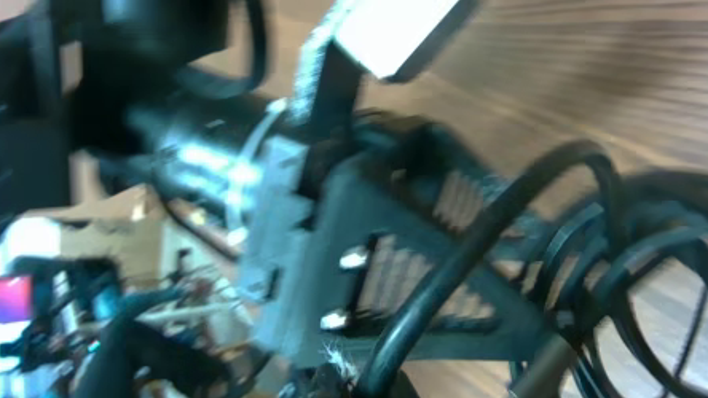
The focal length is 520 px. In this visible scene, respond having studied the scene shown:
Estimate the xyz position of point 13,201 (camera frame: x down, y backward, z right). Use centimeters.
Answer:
(0.1, -18.6, -12.0)

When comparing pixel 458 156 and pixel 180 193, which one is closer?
pixel 180 193

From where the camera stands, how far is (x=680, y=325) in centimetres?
27.7

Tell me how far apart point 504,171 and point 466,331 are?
0.25 m

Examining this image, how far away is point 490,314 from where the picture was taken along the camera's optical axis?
5.90 inches

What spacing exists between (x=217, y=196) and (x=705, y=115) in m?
0.25

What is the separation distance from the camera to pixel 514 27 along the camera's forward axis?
37.1 cm

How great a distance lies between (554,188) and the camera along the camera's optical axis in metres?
0.34

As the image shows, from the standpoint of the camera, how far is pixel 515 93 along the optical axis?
0.37m

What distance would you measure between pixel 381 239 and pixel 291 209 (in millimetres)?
32

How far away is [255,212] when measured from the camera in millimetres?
166

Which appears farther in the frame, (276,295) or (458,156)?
(458,156)

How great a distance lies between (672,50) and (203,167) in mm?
260

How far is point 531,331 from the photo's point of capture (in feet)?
0.49

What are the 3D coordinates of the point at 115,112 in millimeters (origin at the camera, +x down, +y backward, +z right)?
(-34, -207, -93)

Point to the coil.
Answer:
[700,295]

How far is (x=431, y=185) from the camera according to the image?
237 millimetres

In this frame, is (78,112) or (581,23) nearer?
(78,112)
